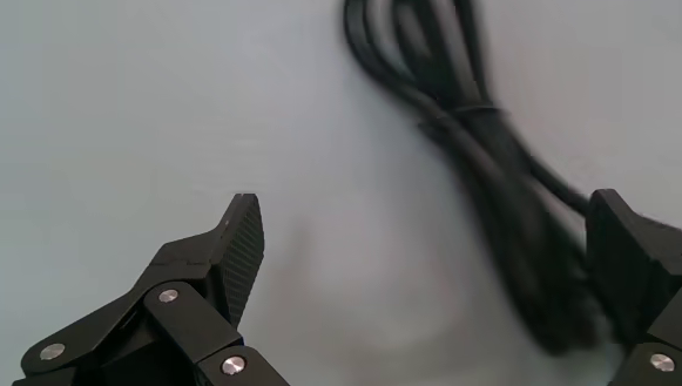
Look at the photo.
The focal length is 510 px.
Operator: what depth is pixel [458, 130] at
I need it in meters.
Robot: 0.182 m
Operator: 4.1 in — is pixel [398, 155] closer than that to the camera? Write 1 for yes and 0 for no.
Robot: 0
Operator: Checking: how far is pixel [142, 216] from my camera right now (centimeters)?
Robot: 22.5 cm
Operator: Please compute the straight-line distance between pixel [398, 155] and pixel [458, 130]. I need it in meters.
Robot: 0.027 m
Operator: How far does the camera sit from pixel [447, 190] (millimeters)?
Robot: 189 mm
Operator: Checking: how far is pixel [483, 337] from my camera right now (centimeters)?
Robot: 16.9 cm
